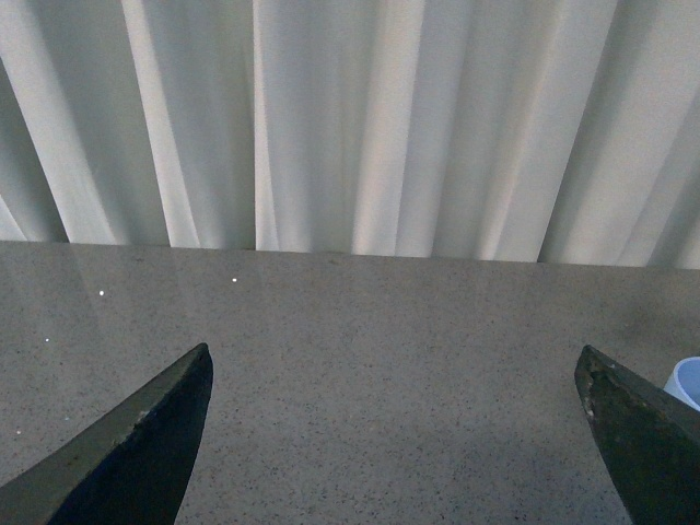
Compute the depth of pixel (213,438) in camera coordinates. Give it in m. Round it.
0.39 meters
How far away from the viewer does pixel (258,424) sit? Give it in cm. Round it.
41 centimeters
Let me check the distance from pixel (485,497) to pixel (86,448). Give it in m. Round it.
0.36 meters
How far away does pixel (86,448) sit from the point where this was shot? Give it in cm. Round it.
7 centimeters
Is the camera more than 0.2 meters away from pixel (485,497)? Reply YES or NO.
YES
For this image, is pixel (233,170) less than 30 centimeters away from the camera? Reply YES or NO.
NO
